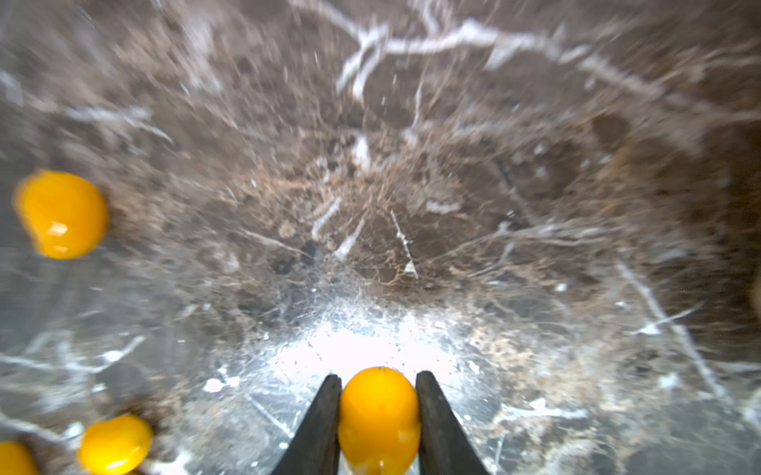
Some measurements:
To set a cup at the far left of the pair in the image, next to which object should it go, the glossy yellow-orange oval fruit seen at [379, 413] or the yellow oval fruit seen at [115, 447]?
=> The yellow oval fruit.
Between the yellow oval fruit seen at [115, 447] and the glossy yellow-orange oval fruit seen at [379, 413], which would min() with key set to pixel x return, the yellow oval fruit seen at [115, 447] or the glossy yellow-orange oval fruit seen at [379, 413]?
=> The yellow oval fruit.
